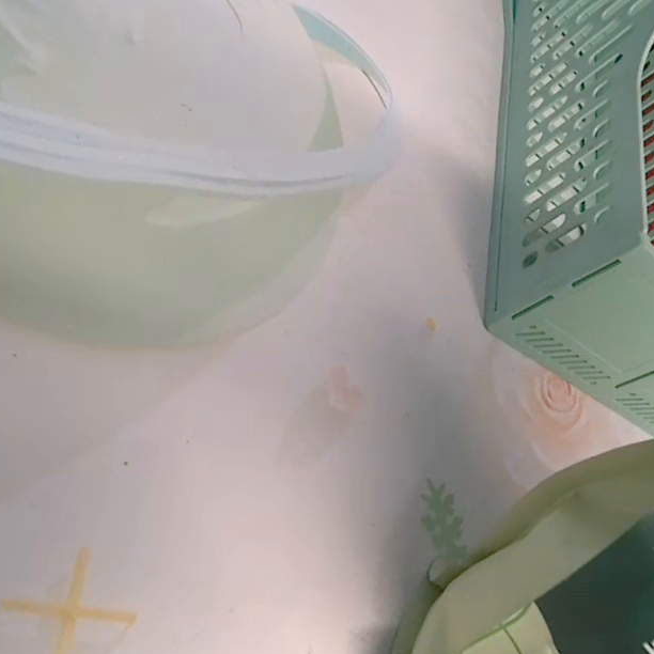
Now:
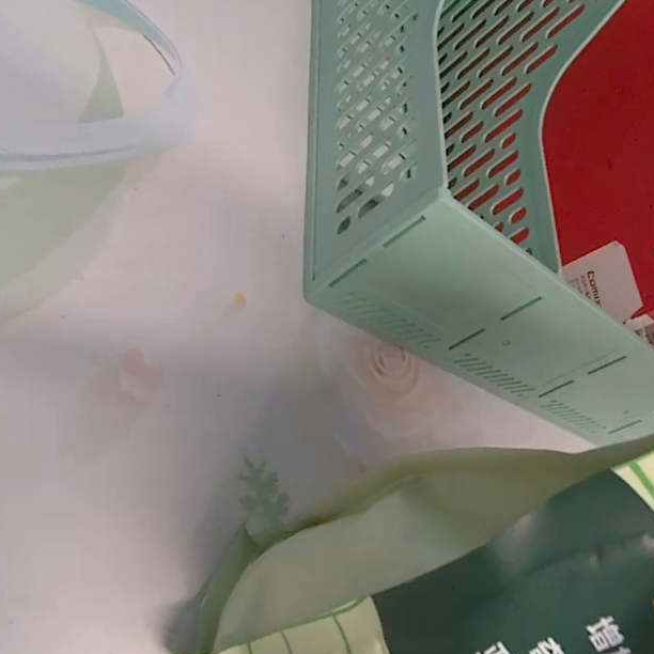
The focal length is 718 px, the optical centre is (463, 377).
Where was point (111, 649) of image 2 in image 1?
[309, 647]
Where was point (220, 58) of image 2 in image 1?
[423, 92]
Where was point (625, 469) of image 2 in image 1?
moved
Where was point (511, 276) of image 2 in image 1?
out of view
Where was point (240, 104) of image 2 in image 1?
[438, 136]
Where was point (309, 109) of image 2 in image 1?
[496, 142]
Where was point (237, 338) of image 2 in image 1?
[426, 362]
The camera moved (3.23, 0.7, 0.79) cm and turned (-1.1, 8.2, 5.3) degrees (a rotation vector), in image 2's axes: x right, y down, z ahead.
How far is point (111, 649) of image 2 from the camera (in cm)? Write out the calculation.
Same point in image 1: (309, 647)
Lens distortion: small, but non-square pixels can throw off triangulation
Depth by eye ≈ 22.2 cm
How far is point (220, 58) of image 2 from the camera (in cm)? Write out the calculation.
Same point in image 1: (423, 92)
Lens distortion: small, but non-square pixels can throw off triangulation
Depth by eye ≈ 34.4 cm
